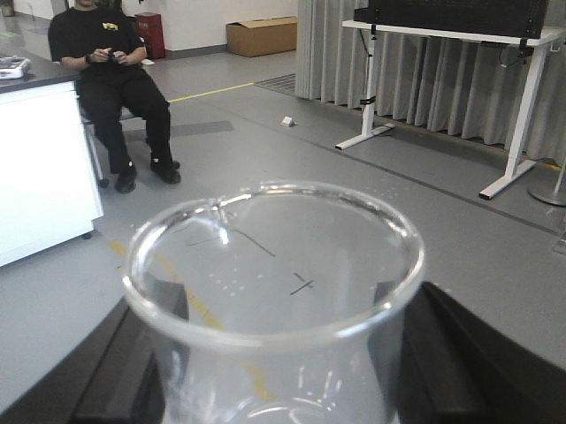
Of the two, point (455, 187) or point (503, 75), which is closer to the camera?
point (455, 187)

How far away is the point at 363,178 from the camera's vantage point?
2.695 metres

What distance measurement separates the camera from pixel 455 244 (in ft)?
6.788

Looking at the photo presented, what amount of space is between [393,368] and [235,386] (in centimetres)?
3.4

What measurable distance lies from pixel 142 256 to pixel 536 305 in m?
1.938

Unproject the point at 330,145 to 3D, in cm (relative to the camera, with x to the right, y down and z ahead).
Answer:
(35.5, -39.1, 319.8)

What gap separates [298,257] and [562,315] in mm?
1879

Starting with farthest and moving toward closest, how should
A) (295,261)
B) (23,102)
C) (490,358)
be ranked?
(23,102) → (295,261) → (490,358)

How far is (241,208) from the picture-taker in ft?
0.451

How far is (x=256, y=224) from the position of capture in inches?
5.75

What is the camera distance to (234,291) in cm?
14.4

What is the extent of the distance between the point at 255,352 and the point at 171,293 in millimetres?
28

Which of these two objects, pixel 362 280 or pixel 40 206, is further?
pixel 40 206

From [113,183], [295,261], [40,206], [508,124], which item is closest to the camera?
[295,261]

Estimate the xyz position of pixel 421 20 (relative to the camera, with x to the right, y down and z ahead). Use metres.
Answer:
(0.774, -0.989, 2.441)

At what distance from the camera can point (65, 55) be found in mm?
2614

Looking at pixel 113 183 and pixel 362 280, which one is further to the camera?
pixel 113 183

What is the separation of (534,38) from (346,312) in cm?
241.3

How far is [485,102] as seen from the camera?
3.017m

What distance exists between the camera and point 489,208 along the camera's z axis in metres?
2.358

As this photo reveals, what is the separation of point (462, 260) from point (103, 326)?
2056 millimetres

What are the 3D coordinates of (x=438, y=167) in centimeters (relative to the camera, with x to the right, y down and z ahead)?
(101.0, -20.3, 283.5)

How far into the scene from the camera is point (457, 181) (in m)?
2.655
